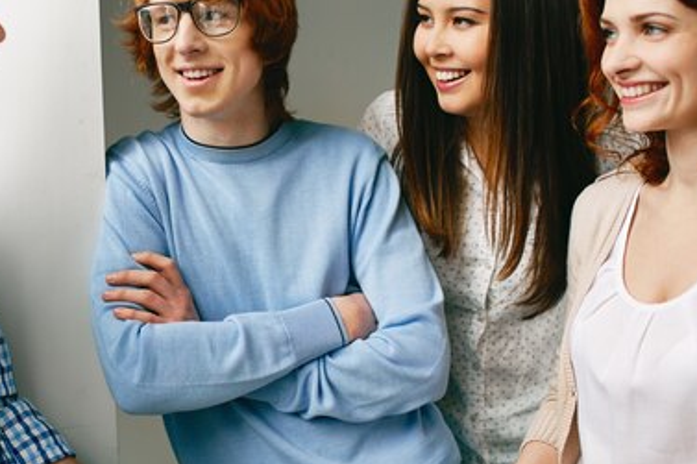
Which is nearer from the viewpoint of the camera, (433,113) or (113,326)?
(113,326)

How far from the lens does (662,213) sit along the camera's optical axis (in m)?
1.61

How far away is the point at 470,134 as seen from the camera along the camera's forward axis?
198 cm

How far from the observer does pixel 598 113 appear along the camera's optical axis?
6.37ft

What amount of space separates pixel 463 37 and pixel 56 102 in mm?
657

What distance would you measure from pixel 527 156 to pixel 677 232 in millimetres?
403

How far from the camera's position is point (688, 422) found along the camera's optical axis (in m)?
1.48

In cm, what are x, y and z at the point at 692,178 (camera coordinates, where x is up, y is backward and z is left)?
(7, -158, -45)

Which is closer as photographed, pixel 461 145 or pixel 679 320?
pixel 679 320

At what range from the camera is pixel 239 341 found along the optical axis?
1620mm

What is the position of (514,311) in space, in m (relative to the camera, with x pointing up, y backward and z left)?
(-0.13, -1.91, -0.27)

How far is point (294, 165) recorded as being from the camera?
179 cm

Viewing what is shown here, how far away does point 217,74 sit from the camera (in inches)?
67.6

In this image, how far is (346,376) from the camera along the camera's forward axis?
1661mm

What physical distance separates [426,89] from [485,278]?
341 millimetres

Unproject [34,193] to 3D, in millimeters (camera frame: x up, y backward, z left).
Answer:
(59, -1752, 477)

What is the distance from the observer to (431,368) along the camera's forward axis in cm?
170

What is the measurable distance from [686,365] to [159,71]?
86 centimetres

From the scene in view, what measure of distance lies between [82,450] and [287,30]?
2.37ft

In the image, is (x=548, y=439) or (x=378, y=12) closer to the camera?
(x=548, y=439)

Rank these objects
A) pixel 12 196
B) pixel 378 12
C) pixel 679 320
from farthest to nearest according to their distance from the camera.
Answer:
pixel 378 12, pixel 12 196, pixel 679 320

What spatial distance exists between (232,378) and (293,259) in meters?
0.23

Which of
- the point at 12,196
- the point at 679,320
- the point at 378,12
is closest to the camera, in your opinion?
the point at 679,320
